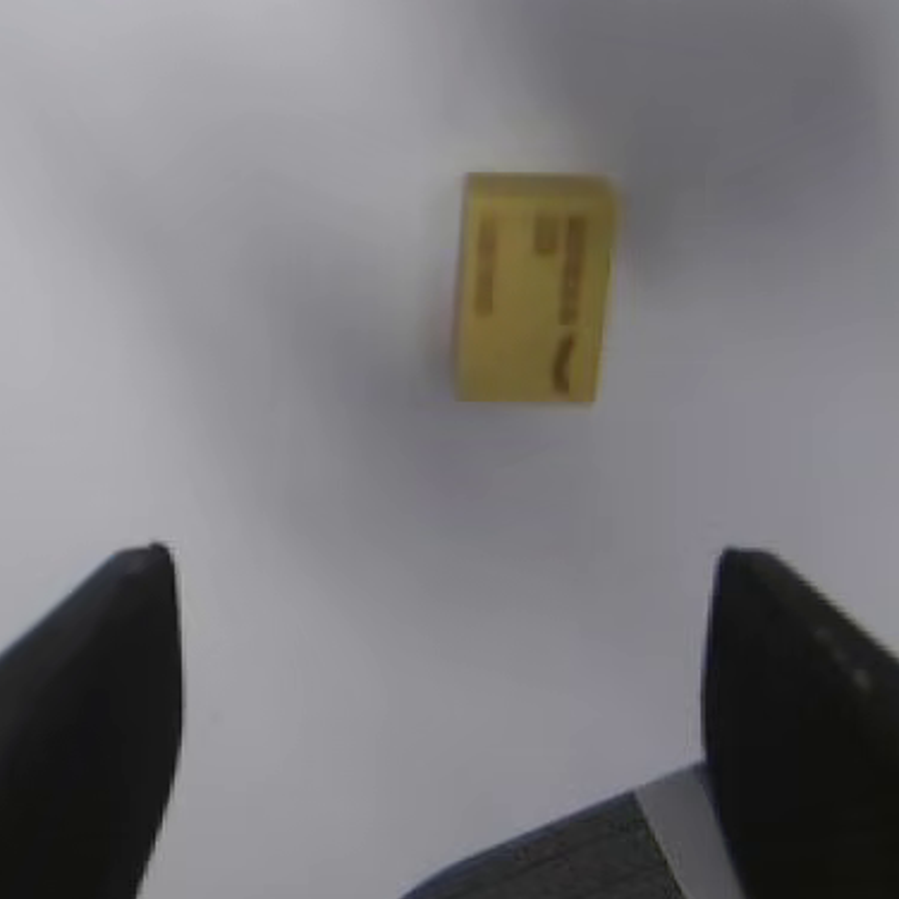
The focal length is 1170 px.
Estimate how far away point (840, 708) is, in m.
0.088
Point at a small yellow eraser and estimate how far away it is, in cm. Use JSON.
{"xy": [541, 233], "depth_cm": 16.4}
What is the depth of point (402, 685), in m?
0.210
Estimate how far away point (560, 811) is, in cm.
22.3
